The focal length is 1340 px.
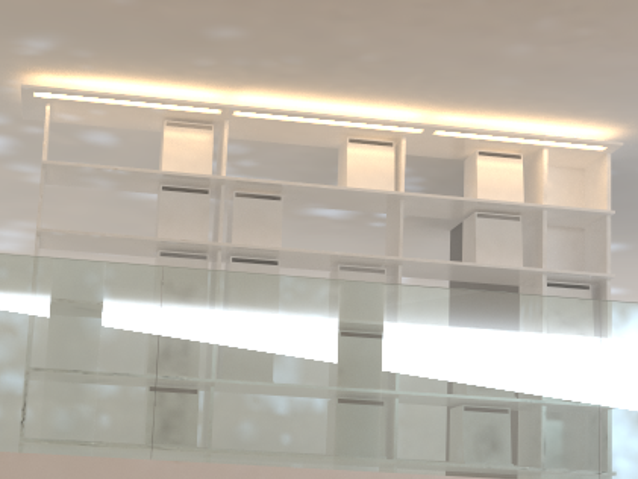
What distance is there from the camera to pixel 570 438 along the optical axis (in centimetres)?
546

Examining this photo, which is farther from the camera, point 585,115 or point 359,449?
point 585,115

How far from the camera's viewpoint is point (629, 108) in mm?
6522

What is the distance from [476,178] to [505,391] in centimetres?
172

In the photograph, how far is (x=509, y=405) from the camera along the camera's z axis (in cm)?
544

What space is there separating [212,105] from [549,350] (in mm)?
2046

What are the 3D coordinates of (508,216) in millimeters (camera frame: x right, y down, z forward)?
(964, -118, 6885)

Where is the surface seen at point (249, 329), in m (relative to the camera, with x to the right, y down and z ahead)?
(-0.28, 0.36, 5.29)

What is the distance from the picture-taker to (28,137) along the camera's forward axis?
24.1ft

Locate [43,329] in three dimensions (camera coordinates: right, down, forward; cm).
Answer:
(-106, 35, 514)

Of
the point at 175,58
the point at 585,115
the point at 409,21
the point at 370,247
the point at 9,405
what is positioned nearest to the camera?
the point at 9,405

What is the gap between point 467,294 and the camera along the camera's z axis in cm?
550

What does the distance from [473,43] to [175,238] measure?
5.71 feet

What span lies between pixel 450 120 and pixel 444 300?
1.58m

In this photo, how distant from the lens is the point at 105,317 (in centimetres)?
520

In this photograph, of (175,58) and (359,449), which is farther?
(175,58)

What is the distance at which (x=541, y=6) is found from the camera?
17.8 feet

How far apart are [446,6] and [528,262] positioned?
76.7 inches

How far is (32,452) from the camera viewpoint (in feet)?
16.5

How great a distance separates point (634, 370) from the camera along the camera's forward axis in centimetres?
557

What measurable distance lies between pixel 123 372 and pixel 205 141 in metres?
1.80

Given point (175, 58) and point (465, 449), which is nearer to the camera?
point (465, 449)

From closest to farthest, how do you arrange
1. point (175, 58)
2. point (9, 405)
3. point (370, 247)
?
point (9, 405), point (175, 58), point (370, 247)
